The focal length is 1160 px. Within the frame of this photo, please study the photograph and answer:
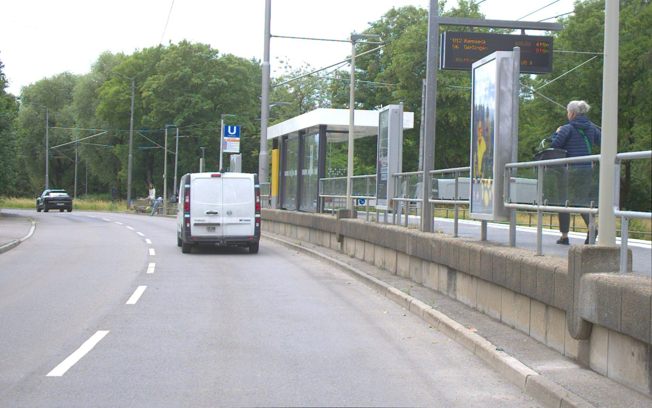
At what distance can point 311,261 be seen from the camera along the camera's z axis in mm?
25504

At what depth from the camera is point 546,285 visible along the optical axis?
400 inches

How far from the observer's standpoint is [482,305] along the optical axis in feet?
44.0

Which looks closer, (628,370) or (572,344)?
(628,370)

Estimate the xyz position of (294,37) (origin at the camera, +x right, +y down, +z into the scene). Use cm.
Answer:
(-108, -603, 4360)

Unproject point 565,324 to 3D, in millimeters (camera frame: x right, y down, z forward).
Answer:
(2059, 1048, 9898)

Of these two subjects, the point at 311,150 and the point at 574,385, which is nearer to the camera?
the point at 574,385

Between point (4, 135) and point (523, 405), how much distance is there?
4954cm

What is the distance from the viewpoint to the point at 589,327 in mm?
8802

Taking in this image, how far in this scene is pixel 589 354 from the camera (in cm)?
915

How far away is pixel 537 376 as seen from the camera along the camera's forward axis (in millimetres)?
9030

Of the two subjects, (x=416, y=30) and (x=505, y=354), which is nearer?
(x=505, y=354)

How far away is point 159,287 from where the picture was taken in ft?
60.1

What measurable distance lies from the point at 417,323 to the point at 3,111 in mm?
44504

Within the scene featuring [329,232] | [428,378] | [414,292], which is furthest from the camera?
[329,232]

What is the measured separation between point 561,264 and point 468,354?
1260 mm

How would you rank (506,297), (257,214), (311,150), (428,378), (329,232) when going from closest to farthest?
1. (428,378)
2. (506,297)
3. (257,214)
4. (329,232)
5. (311,150)

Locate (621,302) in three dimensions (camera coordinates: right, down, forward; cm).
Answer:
(206, 70, 805)

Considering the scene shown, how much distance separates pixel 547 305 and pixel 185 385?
327 centimetres

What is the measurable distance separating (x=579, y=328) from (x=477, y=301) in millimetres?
4673

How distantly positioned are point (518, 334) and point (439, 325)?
190 cm

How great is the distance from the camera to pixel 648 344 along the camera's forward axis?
7.45 metres

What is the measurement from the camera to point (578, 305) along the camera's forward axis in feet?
30.1
